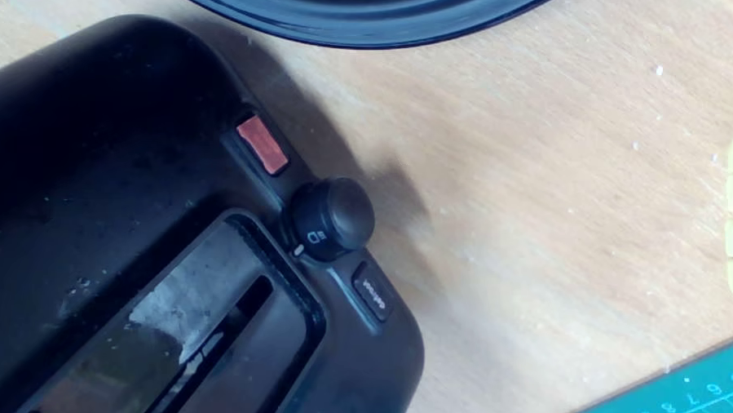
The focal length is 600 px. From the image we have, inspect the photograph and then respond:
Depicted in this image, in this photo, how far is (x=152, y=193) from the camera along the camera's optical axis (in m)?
0.232

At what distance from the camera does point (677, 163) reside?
0.258 metres

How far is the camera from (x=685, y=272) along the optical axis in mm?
284

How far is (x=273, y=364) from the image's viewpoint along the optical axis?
0.248m

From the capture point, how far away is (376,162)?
328 millimetres

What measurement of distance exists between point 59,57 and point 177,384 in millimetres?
136

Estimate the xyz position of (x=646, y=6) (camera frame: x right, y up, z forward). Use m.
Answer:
(0.108, 0.076, 0.232)

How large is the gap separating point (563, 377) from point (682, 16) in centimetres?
21.5

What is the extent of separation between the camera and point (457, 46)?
10.76 inches

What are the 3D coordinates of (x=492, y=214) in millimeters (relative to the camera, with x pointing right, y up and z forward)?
(66, -4, 313)

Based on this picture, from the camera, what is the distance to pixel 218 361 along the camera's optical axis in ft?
0.748

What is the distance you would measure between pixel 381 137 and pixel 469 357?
158mm

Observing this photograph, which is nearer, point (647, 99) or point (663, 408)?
point (647, 99)

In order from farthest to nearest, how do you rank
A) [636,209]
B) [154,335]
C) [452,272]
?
[452,272] → [636,209] → [154,335]

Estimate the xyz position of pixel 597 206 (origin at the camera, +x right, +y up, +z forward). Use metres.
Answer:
(0.110, 0.000, 0.285)

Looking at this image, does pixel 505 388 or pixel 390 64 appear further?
pixel 505 388

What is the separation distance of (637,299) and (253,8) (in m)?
0.234

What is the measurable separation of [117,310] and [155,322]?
14 millimetres

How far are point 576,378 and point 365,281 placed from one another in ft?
0.487

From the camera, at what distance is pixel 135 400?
0.658ft

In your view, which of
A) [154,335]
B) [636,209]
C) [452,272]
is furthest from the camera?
[452,272]

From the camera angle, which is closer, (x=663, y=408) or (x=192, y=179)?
(x=192, y=179)

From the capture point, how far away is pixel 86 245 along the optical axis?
8.13 inches
